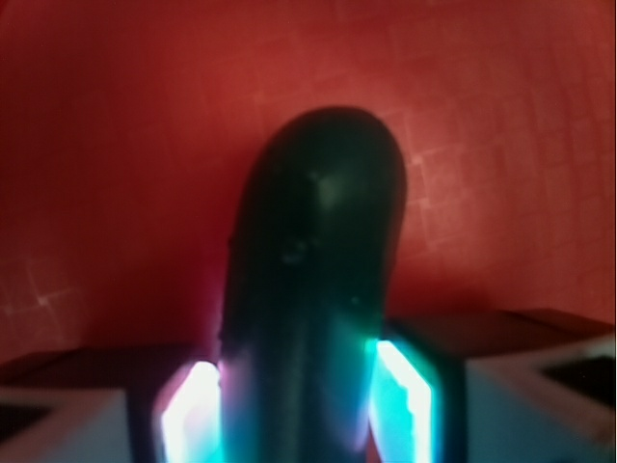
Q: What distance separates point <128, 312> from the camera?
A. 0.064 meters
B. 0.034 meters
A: A
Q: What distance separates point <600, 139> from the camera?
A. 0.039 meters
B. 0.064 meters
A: B
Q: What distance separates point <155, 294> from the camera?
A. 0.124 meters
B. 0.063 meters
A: B
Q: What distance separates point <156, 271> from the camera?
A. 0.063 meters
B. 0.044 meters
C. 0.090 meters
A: A
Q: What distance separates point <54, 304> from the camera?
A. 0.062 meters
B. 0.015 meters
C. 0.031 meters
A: A
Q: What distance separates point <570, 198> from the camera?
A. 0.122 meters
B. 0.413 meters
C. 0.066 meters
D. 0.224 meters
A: C
